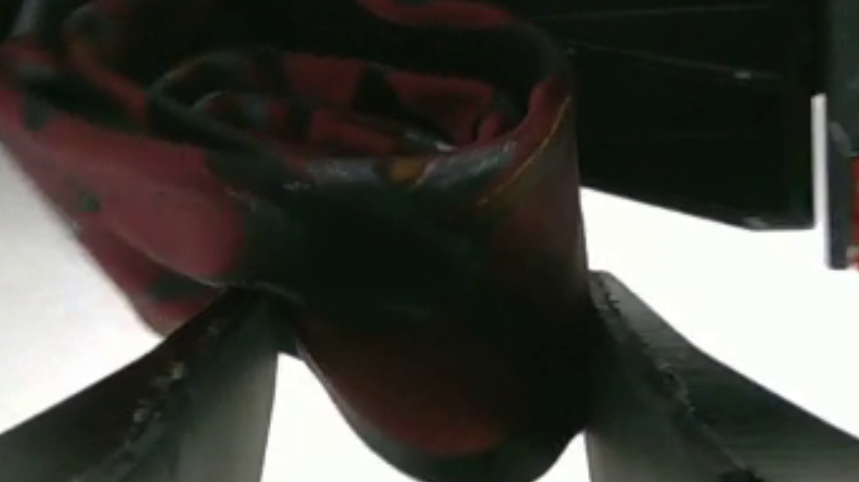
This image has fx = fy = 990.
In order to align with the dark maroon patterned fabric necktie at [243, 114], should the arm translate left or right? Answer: left
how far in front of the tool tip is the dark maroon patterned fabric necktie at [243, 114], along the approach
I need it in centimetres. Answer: 0.9
